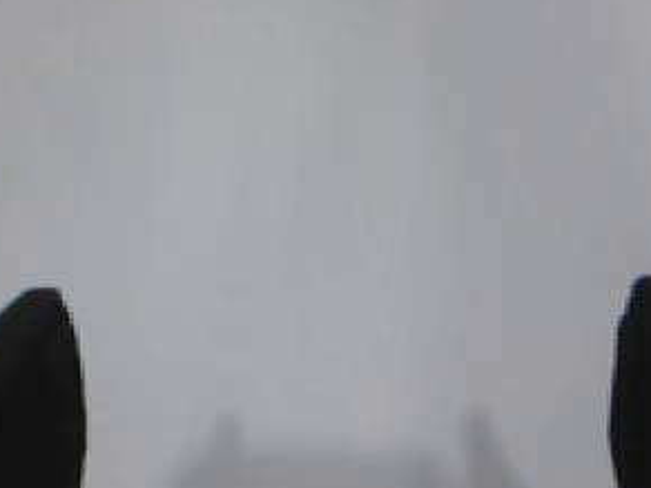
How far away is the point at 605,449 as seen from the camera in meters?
0.287

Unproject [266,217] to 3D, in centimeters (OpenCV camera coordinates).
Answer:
(-1.8, -0.8, 32.6)

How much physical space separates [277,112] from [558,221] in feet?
0.310

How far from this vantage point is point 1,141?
1.128ft

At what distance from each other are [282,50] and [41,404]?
26.5 centimetres

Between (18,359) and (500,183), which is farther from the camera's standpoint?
(500,183)

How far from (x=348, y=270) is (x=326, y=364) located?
0.030 meters

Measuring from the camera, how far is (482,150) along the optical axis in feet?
1.105

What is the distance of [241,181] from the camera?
333mm

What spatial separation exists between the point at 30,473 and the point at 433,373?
7.95 inches

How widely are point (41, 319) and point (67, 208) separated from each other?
8.90 inches

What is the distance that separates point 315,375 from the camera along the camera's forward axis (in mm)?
300

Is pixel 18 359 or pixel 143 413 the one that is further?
pixel 143 413

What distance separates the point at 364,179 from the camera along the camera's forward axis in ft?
1.091

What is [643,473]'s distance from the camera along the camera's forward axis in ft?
0.371

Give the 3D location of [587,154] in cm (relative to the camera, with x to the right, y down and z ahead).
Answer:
(8.1, -2.8, 33.5)

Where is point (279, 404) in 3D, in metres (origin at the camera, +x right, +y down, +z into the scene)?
(-0.012, 0.042, 0.296)

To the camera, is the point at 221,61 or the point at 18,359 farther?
the point at 221,61

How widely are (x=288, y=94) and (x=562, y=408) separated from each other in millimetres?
131

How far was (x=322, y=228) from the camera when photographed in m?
0.324

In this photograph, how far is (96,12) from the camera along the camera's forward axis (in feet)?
1.220
